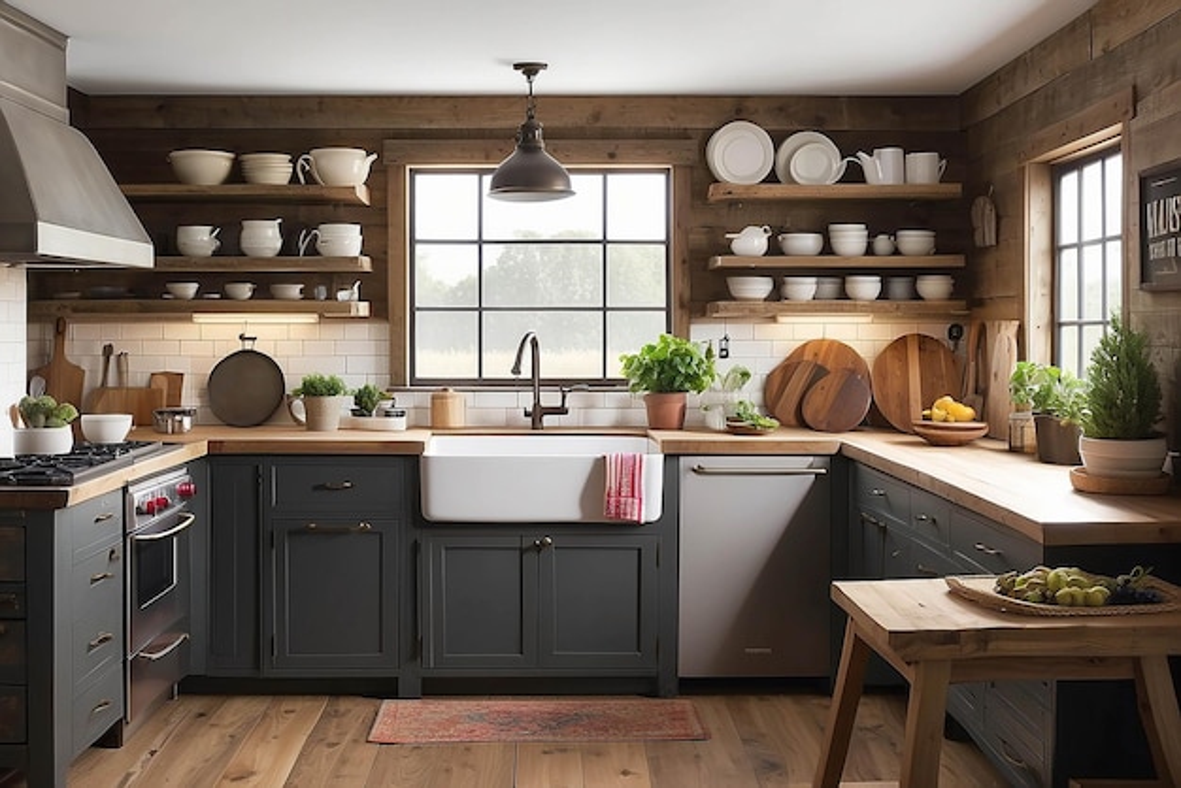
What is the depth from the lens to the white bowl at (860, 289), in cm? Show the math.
Edge pixels: (844, 287), (882, 287)
Actual span across the view ~ 16.2 cm
Span in pixels = 882 - 844 = 38 px
Focal length ~ 1330 px
Distance from the camera = focal length * actual span / span in pixels = 1330 * 16.2 / 38 = 567.0 cm
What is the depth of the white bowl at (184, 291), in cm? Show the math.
Edge pixels: (165, 288), (199, 288)
Actual span across the view ~ 14.4 cm
Span in pixels = 199 - 165 = 34 px
Distance from the camera = focal length * actual span / span in pixels = 1330 * 14.4 / 34 = 563.3 cm
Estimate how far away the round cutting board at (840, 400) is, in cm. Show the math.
Edge pixels: (802, 400), (871, 400)
Actual span across the view ~ 29.9 cm
Span in pixels = 871 - 802 = 69 px
Distance from the camera = focal length * actual span / span in pixels = 1330 * 29.9 / 69 = 576.3 cm
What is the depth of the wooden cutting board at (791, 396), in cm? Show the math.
Edge pixels: (811, 360), (781, 425)
Actual span across the view ~ 31.3 cm
Span in pixels = sqrt((811 - 781)**2 + (425 - 360)**2) = 72 px
Distance from the camera = focal length * actual span / span in pixels = 1330 * 31.3 / 72 = 578.2 cm
